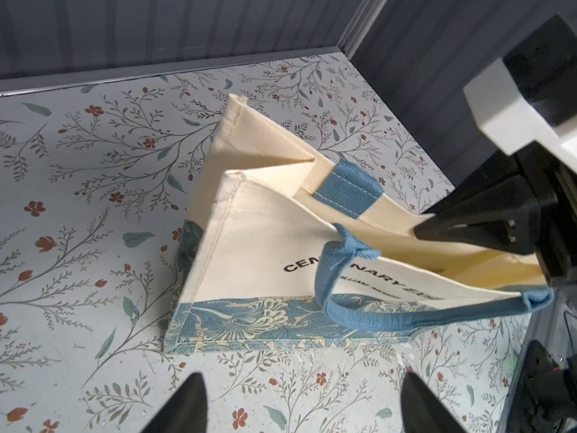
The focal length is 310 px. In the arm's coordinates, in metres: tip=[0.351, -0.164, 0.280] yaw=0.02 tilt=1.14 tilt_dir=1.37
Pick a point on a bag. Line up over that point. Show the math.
Bag: at (306, 265)
Spot straight below the gripper: (178, 428)
Offset right in the image ≈ 0.033 m
Offset up in the image ≈ 0.073 m
Image right, in the arm's axes = (cos(yaw), sin(yaw)) = (cos(0.02), sin(0.02)) = (1.000, 0.020)
Image up, in the arm's axes = (-sin(yaw), cos(yaw)) = (-0.020, 1.000)
Move = offset right × image right + offset up × image up = 0.033 × (1.000, 0.020) + 0.073 × (-0.020, 1.000) = (0.032, 0.074) m
Target = tip + move = (0.351, -0.164) + (0.032, 0.074) = (0.383, -0.090) m
Length of the move = √(0.032² + 0.074²) = 0.081 m
Lined up before the move (within 0.02 m)? 0.081 ≥ 0.02, so no
